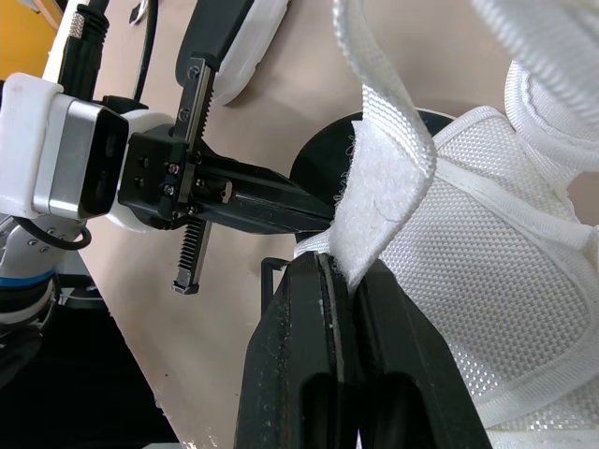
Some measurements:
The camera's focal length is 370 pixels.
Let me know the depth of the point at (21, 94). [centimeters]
11.5 cm
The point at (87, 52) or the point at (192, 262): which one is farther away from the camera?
the point at (192, 262)
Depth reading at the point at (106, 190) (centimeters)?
14.6 cm
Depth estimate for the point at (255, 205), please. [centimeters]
16.6 cm
